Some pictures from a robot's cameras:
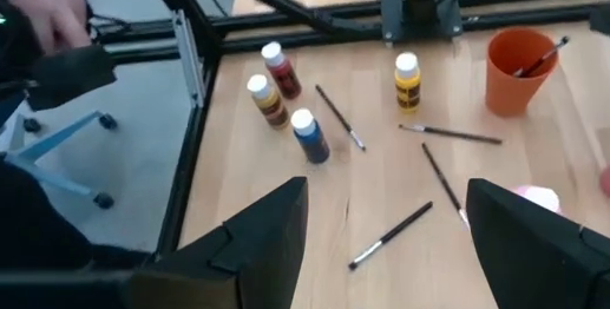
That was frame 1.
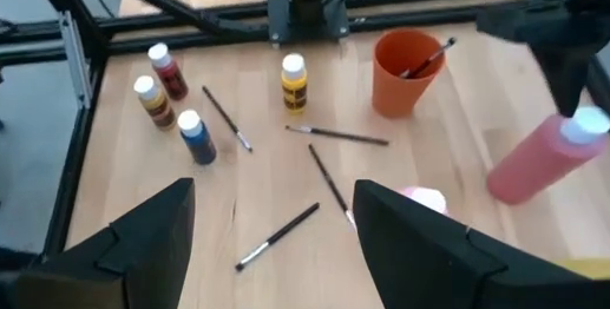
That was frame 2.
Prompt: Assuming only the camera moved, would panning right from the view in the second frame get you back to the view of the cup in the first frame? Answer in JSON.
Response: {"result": "no"}

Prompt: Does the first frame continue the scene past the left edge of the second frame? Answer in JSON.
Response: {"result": "yes"}

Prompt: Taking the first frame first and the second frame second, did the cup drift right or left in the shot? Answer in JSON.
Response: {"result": "left"}

